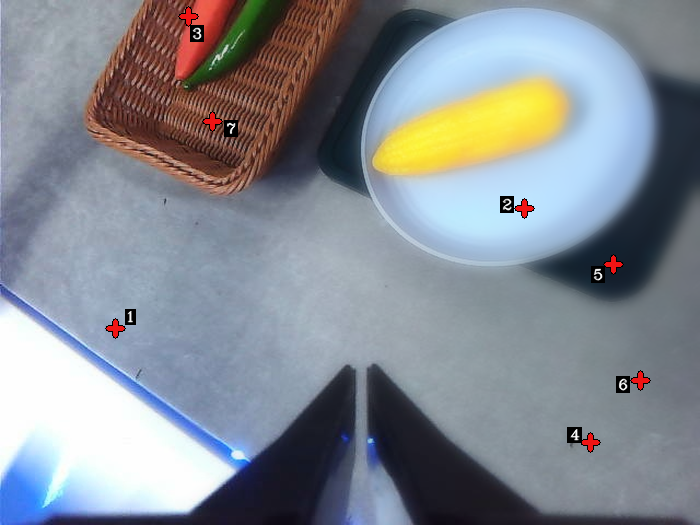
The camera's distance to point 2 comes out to 35.3 centimetres.
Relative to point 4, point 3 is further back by 14.8 centimetres.
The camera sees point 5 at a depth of 33.0 centimetres.
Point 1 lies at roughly 45.0 centimetres from the camera.
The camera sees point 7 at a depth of 45.0 centimetres.
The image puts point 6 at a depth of 31.4 centimetres.
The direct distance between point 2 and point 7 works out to 28.4 centimetres.
